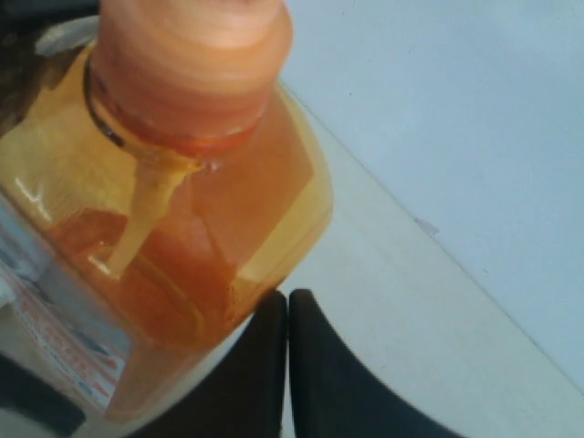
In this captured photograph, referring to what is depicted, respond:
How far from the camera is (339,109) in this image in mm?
425

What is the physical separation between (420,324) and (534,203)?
128mm

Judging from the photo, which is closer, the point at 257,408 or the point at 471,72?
the point at 257,408

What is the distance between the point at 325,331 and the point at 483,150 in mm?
300

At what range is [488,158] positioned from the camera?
0.350m

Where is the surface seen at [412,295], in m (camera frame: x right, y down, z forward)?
(0.102, 0.080, 0.379)

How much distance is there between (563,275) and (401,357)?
0.467ft

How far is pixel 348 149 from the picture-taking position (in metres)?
0.443

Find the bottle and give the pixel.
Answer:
(182, 228)

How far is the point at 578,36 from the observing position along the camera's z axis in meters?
0.272

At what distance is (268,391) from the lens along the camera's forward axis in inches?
2.79

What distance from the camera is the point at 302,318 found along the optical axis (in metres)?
0.097

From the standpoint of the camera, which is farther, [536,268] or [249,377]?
[536,268]

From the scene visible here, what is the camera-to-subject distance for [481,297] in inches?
16.06

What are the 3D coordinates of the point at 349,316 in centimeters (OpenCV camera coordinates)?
(4.5, 8.9, 34.5)

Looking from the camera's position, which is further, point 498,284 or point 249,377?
point 498,284

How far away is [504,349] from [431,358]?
79 mm

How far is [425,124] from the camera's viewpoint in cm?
37.3
